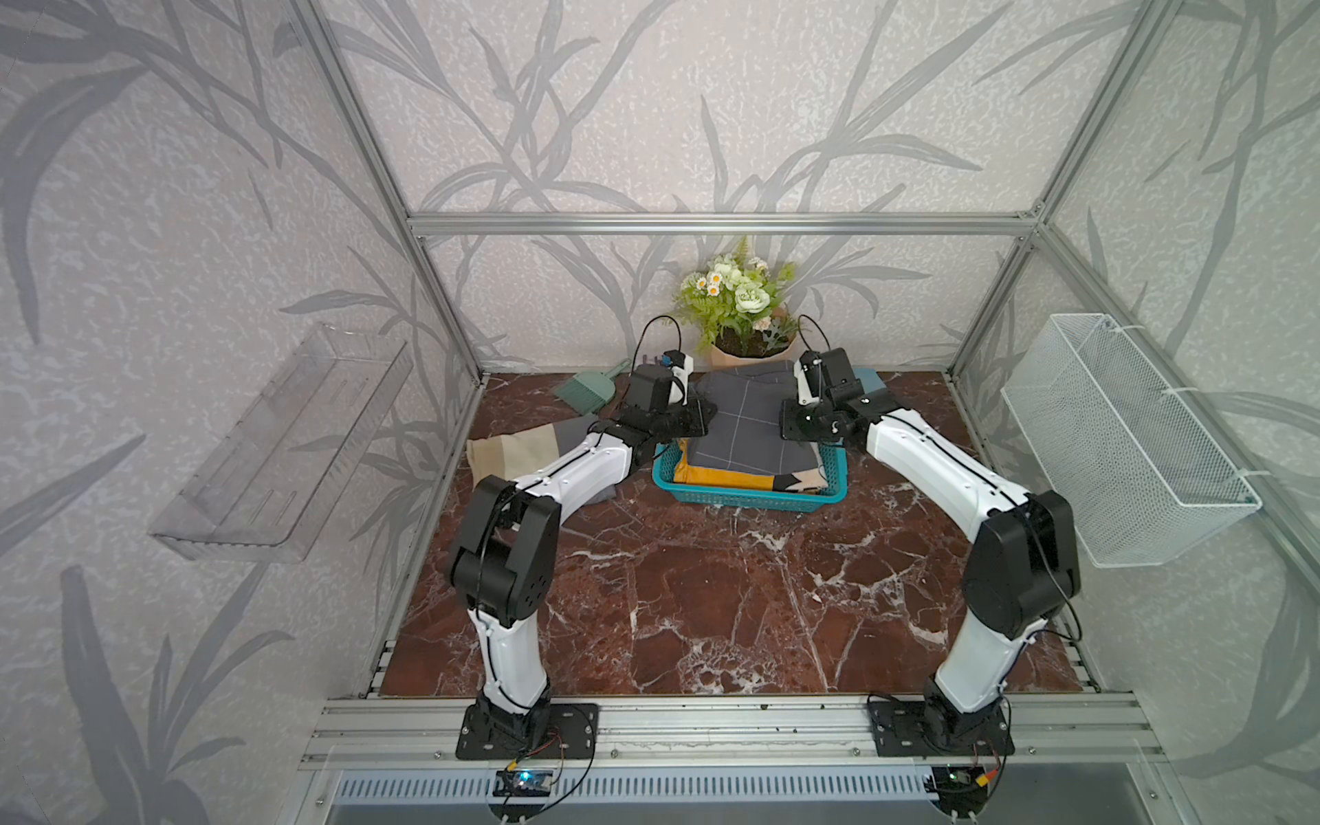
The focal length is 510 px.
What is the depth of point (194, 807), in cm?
58.4
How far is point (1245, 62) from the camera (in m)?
0.628
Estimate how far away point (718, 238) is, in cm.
101.2
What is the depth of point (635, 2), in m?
0.730
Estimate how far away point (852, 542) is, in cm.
95.5
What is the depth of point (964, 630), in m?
0.586
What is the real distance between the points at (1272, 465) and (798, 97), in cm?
80.3
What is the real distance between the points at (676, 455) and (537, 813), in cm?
58.5
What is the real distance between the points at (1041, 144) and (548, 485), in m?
0.991
